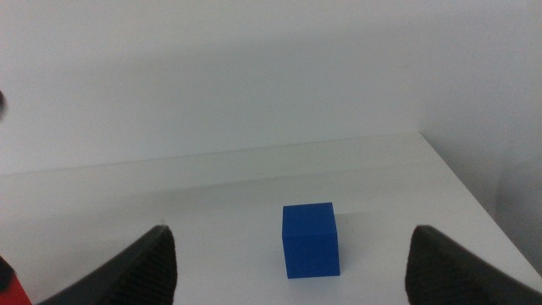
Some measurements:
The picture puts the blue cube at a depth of 341 millimetres.
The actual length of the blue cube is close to 67 millimetres.
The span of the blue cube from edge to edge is 48 millimetres.
